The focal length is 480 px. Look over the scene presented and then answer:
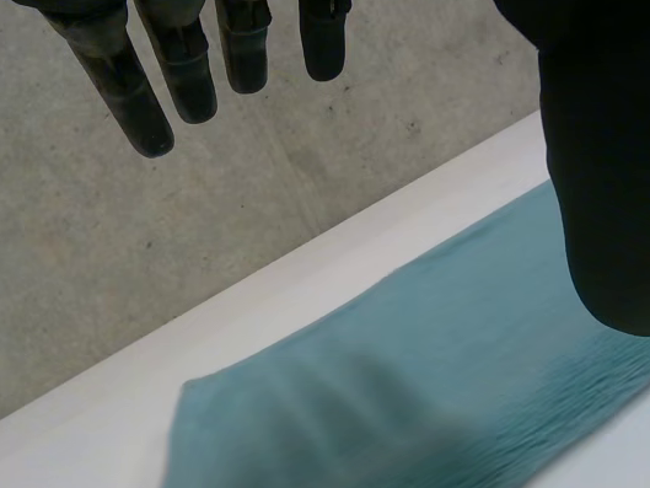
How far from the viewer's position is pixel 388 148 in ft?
2.419

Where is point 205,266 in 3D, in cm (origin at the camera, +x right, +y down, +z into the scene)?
(-16.0, 3.0, 65.3)

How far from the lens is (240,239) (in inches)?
26.26

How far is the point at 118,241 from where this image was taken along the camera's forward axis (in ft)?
2.011

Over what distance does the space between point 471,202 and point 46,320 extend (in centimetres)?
52.2

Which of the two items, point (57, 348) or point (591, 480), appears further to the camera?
point (57, 348)

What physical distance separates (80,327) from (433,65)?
625mm

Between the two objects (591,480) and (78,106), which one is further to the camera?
(78,106)

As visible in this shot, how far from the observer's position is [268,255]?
2.239ft

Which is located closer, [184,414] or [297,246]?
[184,414]

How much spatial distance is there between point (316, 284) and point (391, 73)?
1.271 feet

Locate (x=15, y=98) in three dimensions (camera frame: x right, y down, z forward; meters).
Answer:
(-0.353, -0.165, 0.563)

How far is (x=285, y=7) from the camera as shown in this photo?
0.666 m

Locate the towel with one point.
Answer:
[413, 428]

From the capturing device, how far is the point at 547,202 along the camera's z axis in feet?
1.419

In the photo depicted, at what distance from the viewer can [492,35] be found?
78.7 cm

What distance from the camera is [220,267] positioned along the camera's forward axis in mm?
660

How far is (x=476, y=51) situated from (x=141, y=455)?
2.424ft
